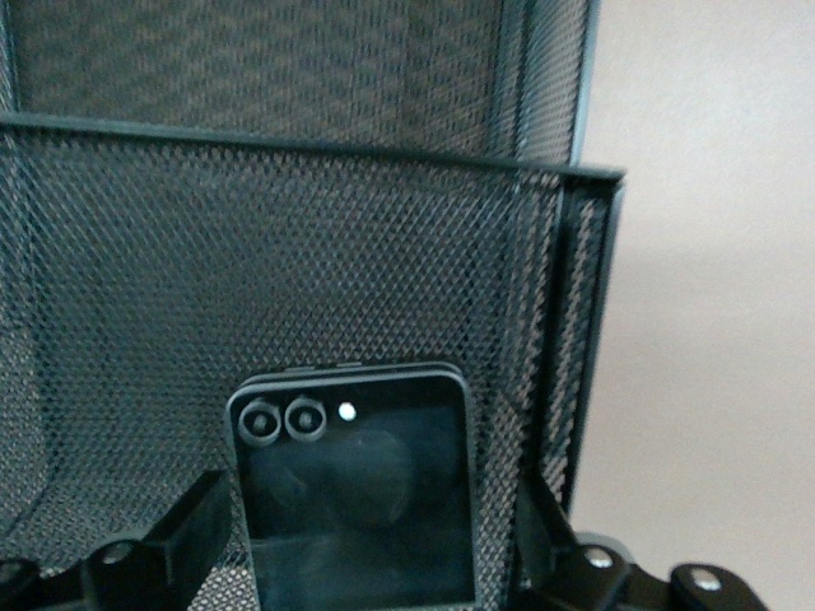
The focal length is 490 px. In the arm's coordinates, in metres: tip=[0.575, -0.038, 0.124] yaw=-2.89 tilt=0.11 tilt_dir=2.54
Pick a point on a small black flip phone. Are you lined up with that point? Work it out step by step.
Small black flip phone: at (357, 503)
Where the gripper would land: (378, 486)
Gap right in the picture ≈ -0.006 m
Gap up in the picture ≈ 0.001 m
Picture right, in the arm's axes = (cos(yaw), sin(yaw)) = (cos(-2.89), sin(-2.89)) = (-0.969, -0.249)
Picture up, in the arm's axes = (-sin(yaw), cos(yaw)) = (0.249, -0.969)
Move = gap right * picture right + gap up * picture up = -0.006 * (-0.969, -0.249) + 0.001 * (0.249, -0.969) = (0.006, 0.001) m
Goal = tip + move = (0.575, -0.038) + (0.006, 0.001) = (0.581, -0.037) m
Length of the move = sqrt(0.006^2 + 0.001^2) = 0.006 m
Lined up (within 0.02 m)? 0.006 < 0.02, so yes
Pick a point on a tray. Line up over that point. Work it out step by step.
Tray: at (318, 253)
Where the gripper would land: (378, 486)
Gap right in the picture ≈ -0.027 m
Gap up in the picture ≈ 0.068 m
Picture right, in the arm's axes = (cos(yaw), sin(yaw)) = (cos(-2.89), sin(-2.89)) = (-0.969, -0.249)
Picture up, in the arm's axes = (-sin(yaw), cos(yaw)) = (0.249, -0.969)
Move = gap right * picture right + gap up * picture up = -0.027 * (-0.969, -0.249) + 0.068 * (0.249, -0.969) = (0.043, -0.059) m
Goal = tip + move = (0.575, -0.038) + (0.043, -0.059) = (0.618, -0.097) m
Length of the move = sqrt(0.043^2 + (-0.059)^2) = 0.073 m
Lined up to begin with (within 0.02 m)? 0.073 >= 0.02, so no
